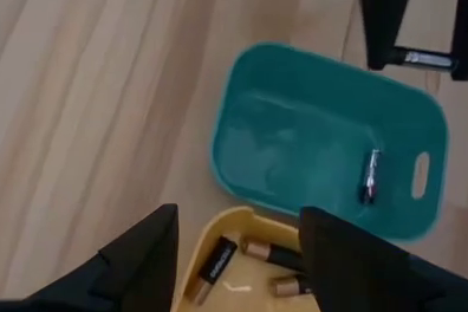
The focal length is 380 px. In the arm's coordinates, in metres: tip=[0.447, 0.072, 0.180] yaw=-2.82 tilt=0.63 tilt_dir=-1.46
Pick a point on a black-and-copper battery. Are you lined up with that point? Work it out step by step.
Black-and-copper battery: at (212, 270)
Where the gripper would land if it went straight down: (182, 243)
Error right in the image: about 0.019 m
Error up in the image: about -0.018 m
Image right, in the arm's axes = (cos(yaw), sin(yaw)) = (cos(-2.82), sin(-2.82)) = (-0.949, -0.316)
Image up, in the arm's axes = (-sin(yaw), cos(yaw)) = (0.316, -0.949)
Move = error right * image right + error up * image up = 0.019 * (-0.949, -0.316) + (-0.018) * (0.316, -0.949) = (-0.024, 0.011) m
Goal = tip + move = (0.447, 0.072) + (-0.024, 0.011) = (0.423, 0.083) m
Length of the move = sqrt((-0.024)^2 + 0.011^2) = 0.026 m
Lined up (within 0.02 m)? 0.026 >= 0.02, so no
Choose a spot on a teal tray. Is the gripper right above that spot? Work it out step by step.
Teal tray: at (311, 111)
Where the gripper would land if it went straight down: (182, 243)
Error right in the image: about 0.101 m
Error up in the image: about 0.102 m
Image right, in the arm's axes = (cos(yaw), sin(yaw)) = (cos(-2.82), sin(-2.82)) = (-0.949, -0.316)
Image up, in the arm's axes = (-sin(yaw), cos(yaw)) = (0.316, -0.949)
Move = error right * image right + error up * image up = 0.101 * (-0.949, -0.316) + 0.102 * (0.316, -0.949) = (-0.064, -0.129) m
Goal = tip + move = (0.447, 0.072) + (-0.064, -0.129) = (0.383, -0.057) m
Length of the move = sqrt((-0.064)^2 + (-0.129)^2) = 0.144 m
Lined up (within 0.02 m)? 0.144 >= 0.02, so no
